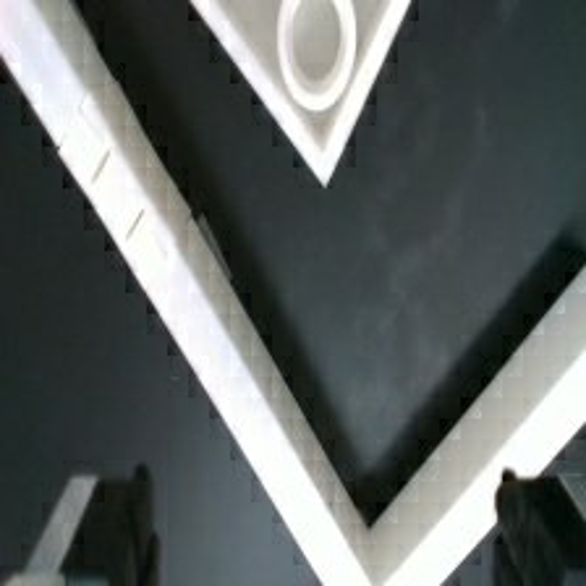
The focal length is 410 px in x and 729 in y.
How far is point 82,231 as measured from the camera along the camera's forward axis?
0.220m

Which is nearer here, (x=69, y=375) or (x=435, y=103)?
(x=435, y=103)

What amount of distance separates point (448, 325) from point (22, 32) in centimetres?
21.7

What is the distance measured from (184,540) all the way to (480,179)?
0.679ft

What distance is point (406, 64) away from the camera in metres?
0.201

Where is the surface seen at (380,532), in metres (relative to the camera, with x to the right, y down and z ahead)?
(0.048, 0.079, 0.239)

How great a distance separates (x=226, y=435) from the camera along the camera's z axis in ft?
0.797

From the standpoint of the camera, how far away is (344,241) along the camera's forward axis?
0.715 ft

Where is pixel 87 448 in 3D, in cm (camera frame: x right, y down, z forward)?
(-12.4, 5.3, 24.5)

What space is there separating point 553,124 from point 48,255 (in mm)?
264

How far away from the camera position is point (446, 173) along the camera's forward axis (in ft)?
0.692

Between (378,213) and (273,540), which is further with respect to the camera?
(273,540)

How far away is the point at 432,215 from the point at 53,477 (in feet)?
0.773

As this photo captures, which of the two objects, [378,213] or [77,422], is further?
[77,422]

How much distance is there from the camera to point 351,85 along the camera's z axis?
17.4cm

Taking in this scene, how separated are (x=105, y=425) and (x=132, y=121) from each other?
0.103 m

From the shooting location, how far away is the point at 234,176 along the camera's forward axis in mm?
214

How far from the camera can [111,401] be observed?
0.239m

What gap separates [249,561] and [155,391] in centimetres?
8.4

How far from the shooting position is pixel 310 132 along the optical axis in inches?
7.03

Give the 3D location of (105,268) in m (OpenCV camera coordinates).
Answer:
(-0.103, -0.006, 0.224)
